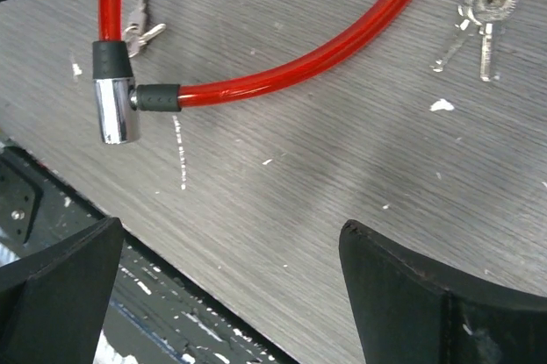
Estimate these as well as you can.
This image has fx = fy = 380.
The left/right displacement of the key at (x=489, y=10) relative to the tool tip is 0.128 m right.
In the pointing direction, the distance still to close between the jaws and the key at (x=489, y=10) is 0.099 m.
